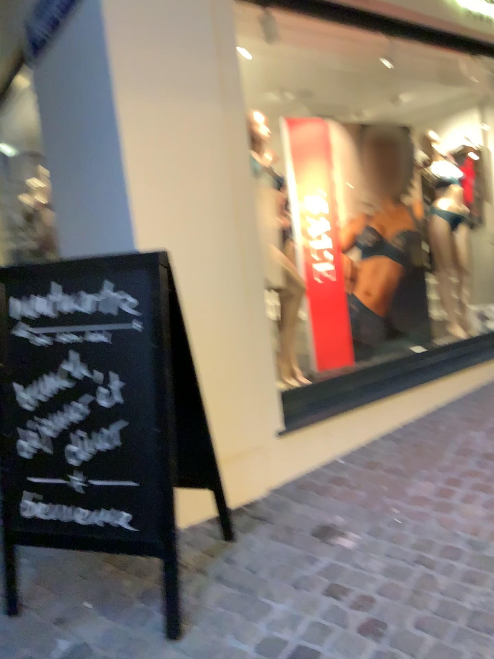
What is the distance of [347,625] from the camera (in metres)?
1.71

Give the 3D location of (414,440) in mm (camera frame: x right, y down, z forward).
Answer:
(942, 660, 3086)

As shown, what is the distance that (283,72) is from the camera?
4.27 metres

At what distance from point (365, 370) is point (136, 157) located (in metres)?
1.91

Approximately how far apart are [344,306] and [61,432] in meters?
2.67

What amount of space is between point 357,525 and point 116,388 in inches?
46.9

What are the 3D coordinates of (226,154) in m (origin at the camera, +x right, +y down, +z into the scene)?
(-0.09, -0.78, 2.56)

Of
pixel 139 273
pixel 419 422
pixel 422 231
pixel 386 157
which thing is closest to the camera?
pixel 139 273

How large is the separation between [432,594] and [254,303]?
1.42 meters

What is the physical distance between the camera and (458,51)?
12.5 feet

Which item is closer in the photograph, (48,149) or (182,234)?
(182,234)

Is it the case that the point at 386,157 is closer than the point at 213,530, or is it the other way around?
the point at 213,530

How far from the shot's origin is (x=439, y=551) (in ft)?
6.74

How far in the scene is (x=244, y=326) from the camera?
263cm

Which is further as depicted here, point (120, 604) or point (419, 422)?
point (419, 422)

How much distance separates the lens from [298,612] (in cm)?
179

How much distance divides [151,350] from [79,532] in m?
0.67

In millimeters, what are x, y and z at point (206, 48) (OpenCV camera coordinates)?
(-181, -1239, 2500)

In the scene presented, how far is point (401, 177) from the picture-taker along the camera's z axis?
4477 mm

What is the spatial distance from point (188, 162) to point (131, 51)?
489 mm

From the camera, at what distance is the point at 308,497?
2.59 metres

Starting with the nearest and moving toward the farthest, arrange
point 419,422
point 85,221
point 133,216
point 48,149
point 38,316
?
point 38,316 → point 133,216 → point 85,221 → point 48,149 → point 419,422

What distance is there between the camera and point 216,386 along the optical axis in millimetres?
2531
